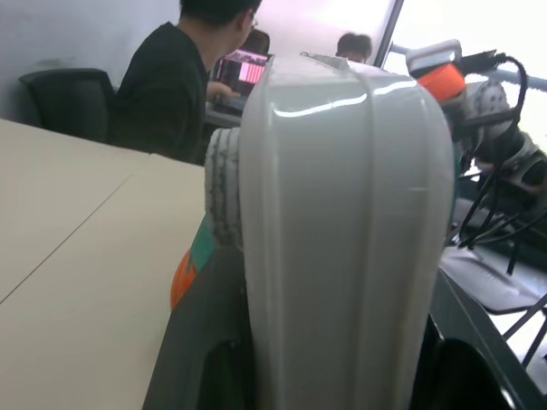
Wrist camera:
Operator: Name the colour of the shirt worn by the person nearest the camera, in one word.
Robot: Black
Operator: I'm trying to figure out if the point at <13, 316> or the point at <181, 99> is closer to the camera. Which? Format: JSON
Robot: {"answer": "point at <13, 316>"}
Operator: How far is the seated person at <173, 85> from where the picture was taken? Give it in centimetres. Format: JSON
Robot: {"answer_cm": 81.6}
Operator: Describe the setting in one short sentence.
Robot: It is an indoor room like an office or lab, with people working near bright windows.
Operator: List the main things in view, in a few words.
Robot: Glossy white object, table, people, laptop, chair, cables
